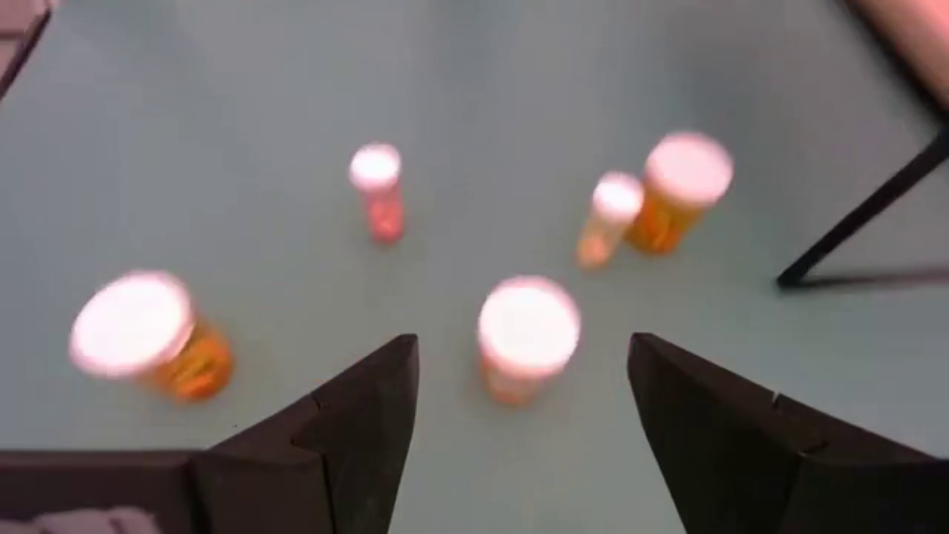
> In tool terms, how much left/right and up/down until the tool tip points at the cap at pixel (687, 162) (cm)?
10.8 right, 1.8 up
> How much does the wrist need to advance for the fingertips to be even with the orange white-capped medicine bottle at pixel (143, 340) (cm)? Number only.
8.1
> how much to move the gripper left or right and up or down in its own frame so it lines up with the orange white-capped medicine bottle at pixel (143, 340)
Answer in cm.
15.2 left, 4.3 down
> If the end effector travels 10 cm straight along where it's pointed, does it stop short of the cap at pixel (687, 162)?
Yes.
